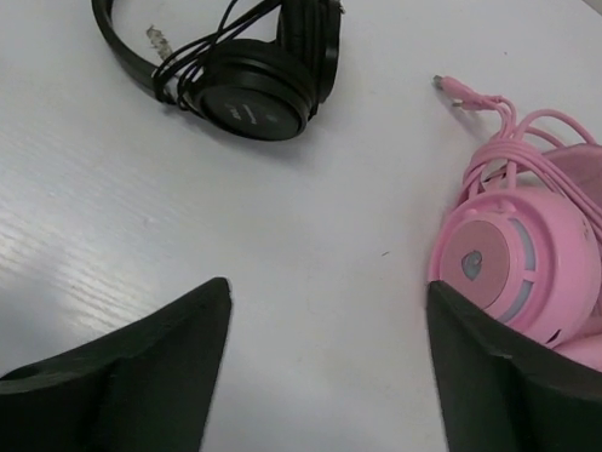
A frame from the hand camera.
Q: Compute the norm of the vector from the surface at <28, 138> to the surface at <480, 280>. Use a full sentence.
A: Going straight from the surface at <28, 138> to the surface at <480, 280> covers 27.2 cm.
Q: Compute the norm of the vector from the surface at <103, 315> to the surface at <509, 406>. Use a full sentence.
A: Going straight from the surface at <103, 315> to the surface at <509, 406> covers 24.8 cm.
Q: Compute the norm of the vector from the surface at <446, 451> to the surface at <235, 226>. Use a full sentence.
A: Going straight from the surface at <446, 451> to the surface at <235, 226> covers 19.9 cm.
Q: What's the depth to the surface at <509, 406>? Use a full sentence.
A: The range from the camera to the surface at <509, 406> is 7.1 cm.
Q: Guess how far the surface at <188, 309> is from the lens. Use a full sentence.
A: From the look of it, the surface at <188, 309> is 11.6 cm from the camera.
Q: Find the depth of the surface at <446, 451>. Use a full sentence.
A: The camera is separated from the surface at <446, 451> by 29.8 cm.
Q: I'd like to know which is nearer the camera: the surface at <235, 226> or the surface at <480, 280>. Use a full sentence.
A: Of the surface at <235, 226> and the surface at <480, 280>, the one in front from the camera's view is the surface at <480, 280>.
